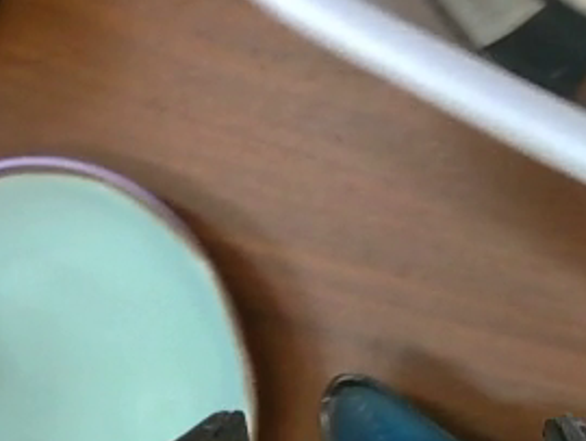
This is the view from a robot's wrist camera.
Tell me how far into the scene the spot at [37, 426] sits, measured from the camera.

Approximately 37.5 centimeters.

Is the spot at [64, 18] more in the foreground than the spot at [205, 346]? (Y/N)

N.

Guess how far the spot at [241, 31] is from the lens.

Approximately 37.5 centimeters.

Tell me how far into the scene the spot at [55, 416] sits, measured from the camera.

Approximately 37.3 centimeters.

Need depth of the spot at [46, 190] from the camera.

Approximately 36.8 centimeters.

